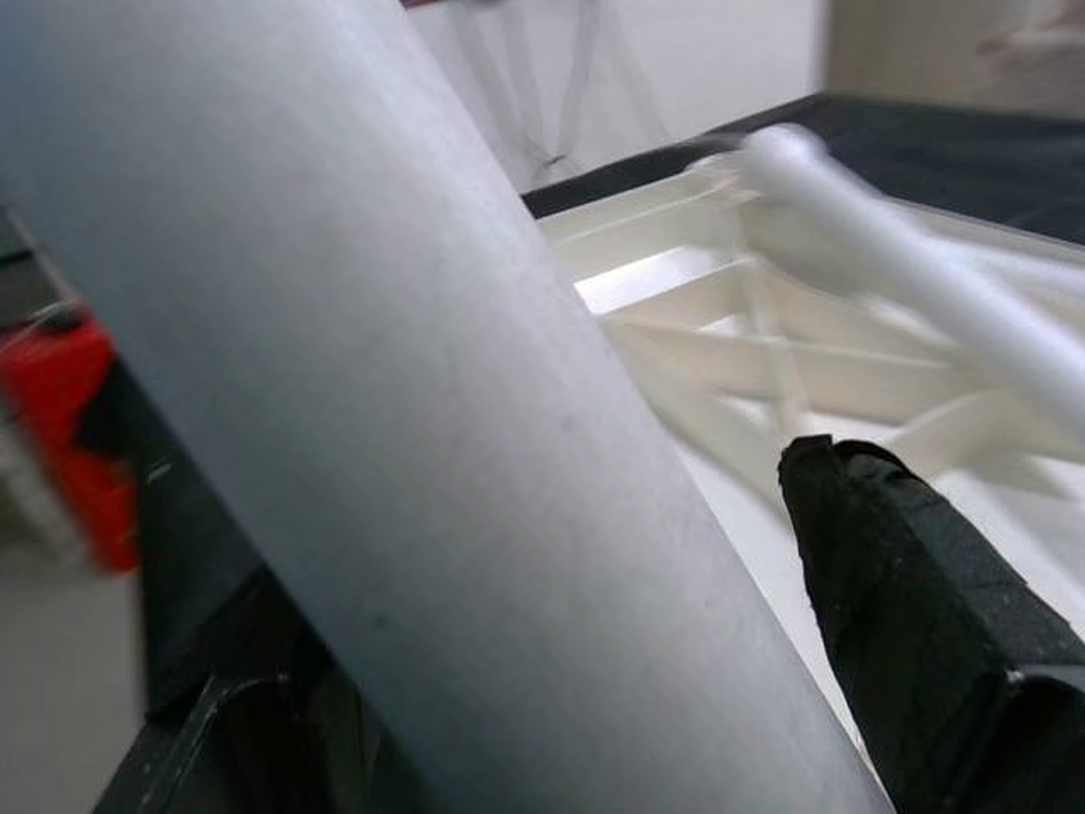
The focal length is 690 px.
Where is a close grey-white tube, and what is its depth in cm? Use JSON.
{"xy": [261, 182], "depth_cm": 5.5}
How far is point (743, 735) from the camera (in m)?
0.062
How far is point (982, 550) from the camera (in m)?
0.067
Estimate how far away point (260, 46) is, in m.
0.054
